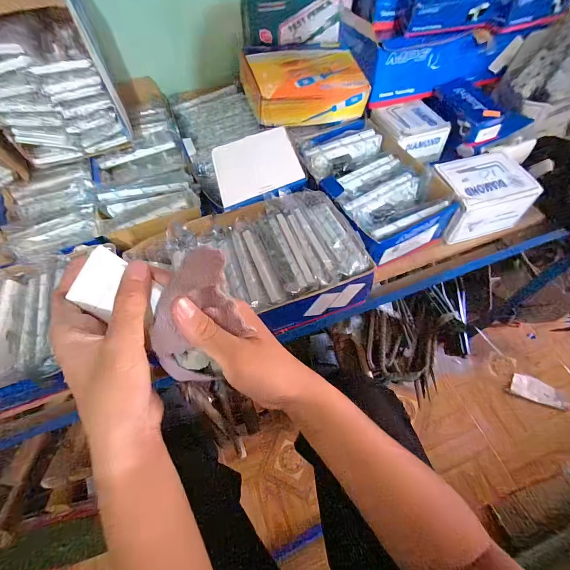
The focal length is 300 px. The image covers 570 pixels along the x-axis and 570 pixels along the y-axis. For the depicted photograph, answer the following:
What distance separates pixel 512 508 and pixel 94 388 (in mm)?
1164

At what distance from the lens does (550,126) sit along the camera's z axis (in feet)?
1.76

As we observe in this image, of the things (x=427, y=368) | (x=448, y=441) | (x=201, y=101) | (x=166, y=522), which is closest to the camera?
(x=166, y=522)

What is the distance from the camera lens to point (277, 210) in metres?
0.42

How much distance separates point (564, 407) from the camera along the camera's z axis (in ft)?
3.31

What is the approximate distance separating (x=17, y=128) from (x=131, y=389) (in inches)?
17.78

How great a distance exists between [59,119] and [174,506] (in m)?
0.51

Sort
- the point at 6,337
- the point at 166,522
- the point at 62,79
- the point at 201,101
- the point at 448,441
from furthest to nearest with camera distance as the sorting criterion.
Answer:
the point at 448,441 → the point at 201,101 → the point at 62,79 → the point at 6,337 → the point at 166,522

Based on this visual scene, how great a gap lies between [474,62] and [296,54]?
281 mm

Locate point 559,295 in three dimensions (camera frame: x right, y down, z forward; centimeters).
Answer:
(87.5, 3.3, 96.8)

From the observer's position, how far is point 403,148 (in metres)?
0.47

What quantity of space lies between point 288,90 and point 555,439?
127.0 cm

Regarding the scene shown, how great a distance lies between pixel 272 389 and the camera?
0.24 metres

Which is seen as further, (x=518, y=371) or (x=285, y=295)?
(x=518, y=371)

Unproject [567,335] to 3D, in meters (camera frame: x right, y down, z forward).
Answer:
(1.087, 0.193, 1.171)

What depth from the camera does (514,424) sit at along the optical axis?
1.00 m

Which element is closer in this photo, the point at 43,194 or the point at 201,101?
the point at 43,194

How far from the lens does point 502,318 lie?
0.95 meters

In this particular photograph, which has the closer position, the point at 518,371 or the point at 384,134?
the point at 384,134

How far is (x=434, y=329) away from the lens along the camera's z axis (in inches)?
35.91

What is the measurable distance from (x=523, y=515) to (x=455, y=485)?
169 millimetres

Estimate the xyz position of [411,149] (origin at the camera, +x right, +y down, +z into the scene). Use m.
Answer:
(0.199, -0.214, 0.479)

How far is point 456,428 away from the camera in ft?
3.27
